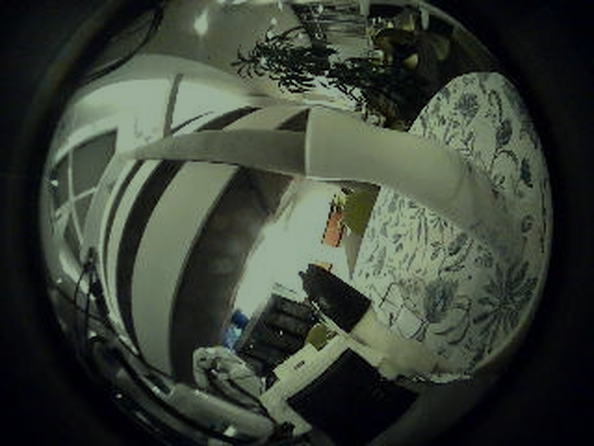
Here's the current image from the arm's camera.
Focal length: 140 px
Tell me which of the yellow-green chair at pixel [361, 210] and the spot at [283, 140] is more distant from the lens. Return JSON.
{"value": "spot at [283, 140]"}
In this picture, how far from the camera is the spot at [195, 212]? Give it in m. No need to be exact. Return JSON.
{"value_m": 1.7}
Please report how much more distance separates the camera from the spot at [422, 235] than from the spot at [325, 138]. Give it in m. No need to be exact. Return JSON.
{"value_m": 0.2}
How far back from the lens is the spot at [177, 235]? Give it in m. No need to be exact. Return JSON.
{"value_m": 1.5}
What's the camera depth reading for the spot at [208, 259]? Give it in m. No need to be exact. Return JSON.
{"value_m": 1.9}
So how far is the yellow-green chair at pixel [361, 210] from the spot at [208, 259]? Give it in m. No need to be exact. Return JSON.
{"value_m": 2.1}
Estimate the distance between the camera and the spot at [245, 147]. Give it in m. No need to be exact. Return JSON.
{"value_m": 1.7}
